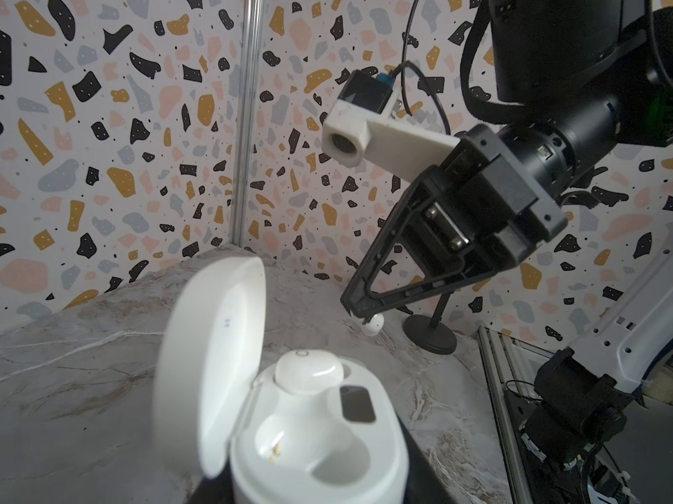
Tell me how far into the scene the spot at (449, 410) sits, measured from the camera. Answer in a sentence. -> It's roughly 458 mm from the lens.
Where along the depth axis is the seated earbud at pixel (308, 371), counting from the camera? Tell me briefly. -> Depth: 85 mm.
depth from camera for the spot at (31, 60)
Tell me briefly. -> 353 mm or so.
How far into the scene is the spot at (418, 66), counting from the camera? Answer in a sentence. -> It's 650 mm away.
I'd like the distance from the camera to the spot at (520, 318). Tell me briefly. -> Close to 710 mm.
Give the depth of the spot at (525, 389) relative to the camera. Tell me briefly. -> Looks like 548 mm.
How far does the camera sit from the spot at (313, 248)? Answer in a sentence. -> It's about 829 mm away.
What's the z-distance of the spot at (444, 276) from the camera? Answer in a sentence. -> The depth is 163 mm.
